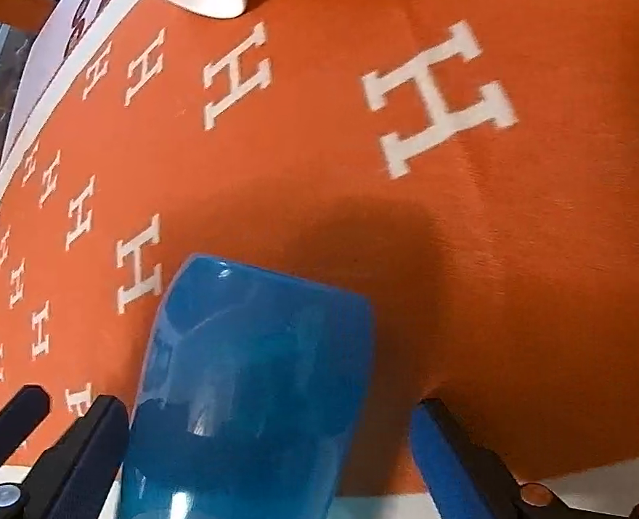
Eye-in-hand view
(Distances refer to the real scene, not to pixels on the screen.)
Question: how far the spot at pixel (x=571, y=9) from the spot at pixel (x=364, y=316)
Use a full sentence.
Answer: The distance from the spot at pixel (x=571, y=9) to the spot at pixel (x=364, y=316) is 12.0 cm.

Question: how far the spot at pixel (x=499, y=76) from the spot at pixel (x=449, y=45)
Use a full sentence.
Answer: The distance from the spot at pixel (x=499, y=76) to the spot at pixel (x=449, y=45) is 2.4 cm.

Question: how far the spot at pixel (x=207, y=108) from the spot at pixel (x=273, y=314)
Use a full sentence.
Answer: The distance from the spot at pixel (x=207, y=108) to the spot at pixel (x=273, y=314) is 16.0 cm.

